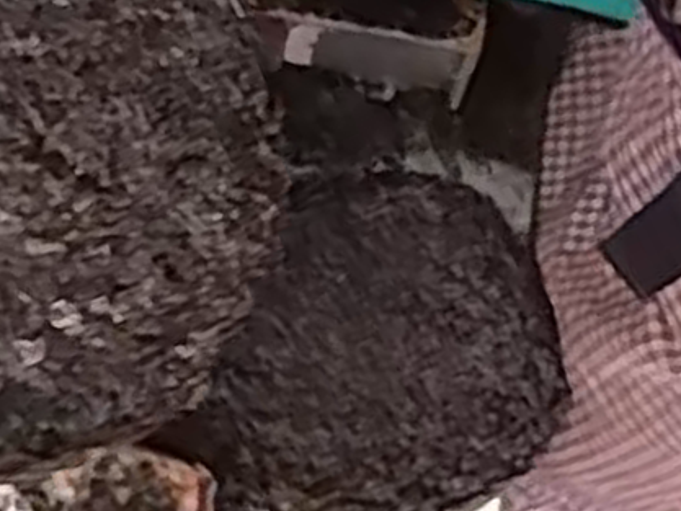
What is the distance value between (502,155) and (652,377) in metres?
0.200

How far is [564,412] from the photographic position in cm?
69.4

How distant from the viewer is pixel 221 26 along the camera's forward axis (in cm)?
41.3

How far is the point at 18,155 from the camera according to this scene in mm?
376

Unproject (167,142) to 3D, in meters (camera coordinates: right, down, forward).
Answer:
(-0.055, -0.036, 0.397)

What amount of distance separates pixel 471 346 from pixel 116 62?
0.352 m

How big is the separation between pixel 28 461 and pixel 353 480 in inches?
12.91

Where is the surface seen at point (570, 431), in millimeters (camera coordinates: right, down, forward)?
(121, 93, 707)

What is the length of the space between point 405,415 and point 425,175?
135 millimetres

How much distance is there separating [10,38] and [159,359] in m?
0.109

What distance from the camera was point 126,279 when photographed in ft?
1.262

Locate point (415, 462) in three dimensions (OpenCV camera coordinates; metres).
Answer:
(0.037, 0.107, 0.676)

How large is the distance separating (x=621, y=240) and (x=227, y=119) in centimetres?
23.6

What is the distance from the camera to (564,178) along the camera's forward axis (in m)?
0.740

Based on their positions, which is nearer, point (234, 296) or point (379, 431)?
point (234, 296)

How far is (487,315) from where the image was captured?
2.306ft

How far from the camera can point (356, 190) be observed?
2.334 ft

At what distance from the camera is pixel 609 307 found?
2.074 ft

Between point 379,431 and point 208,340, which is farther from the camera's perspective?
point 379,431

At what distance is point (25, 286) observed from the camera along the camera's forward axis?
37.1 cm
